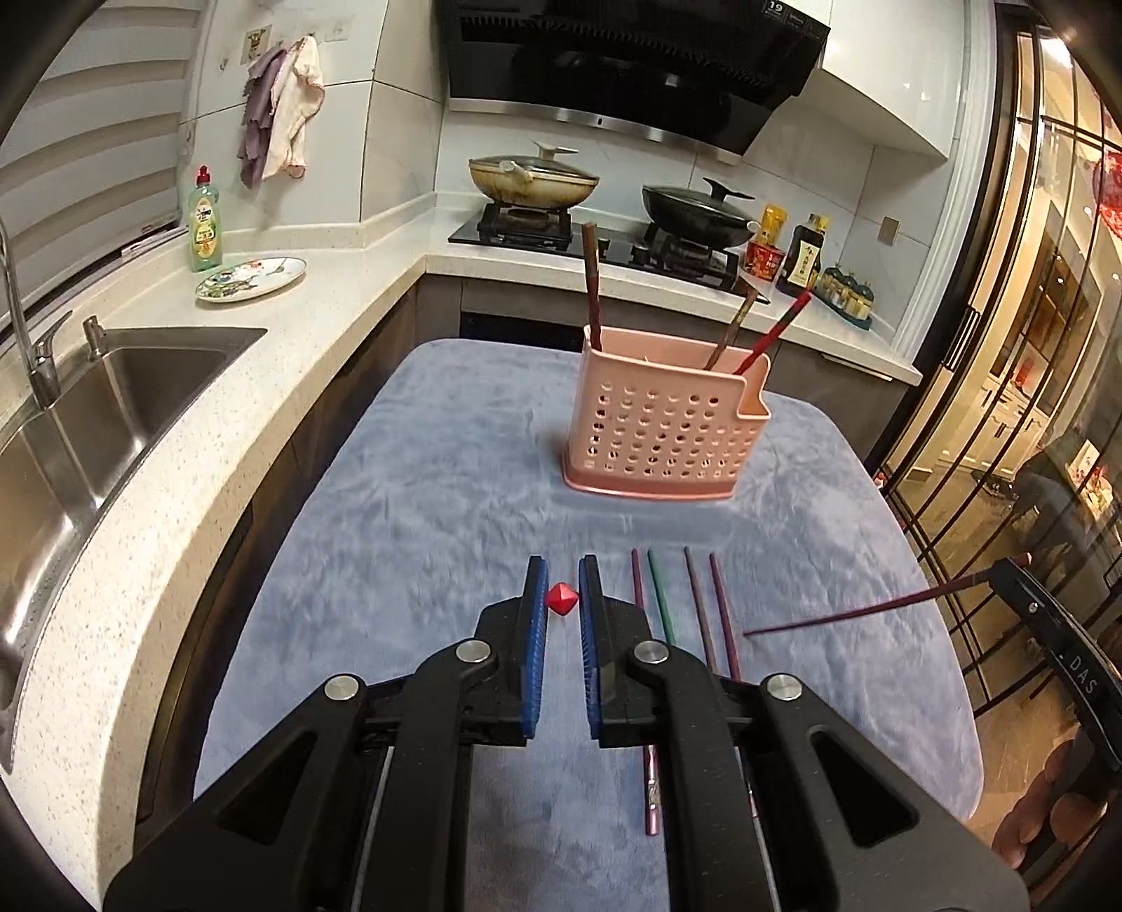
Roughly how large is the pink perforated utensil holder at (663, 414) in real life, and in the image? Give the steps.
Physical size ~ 15.8 cm
Opposite edges: (656, 498), (682, 338)
Size in pixels = sqrt((682 - 656)**2 + (498 - 338)**2) = 162 px
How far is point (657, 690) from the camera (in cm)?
7.0
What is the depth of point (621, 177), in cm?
112.6
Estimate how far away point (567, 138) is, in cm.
104.3
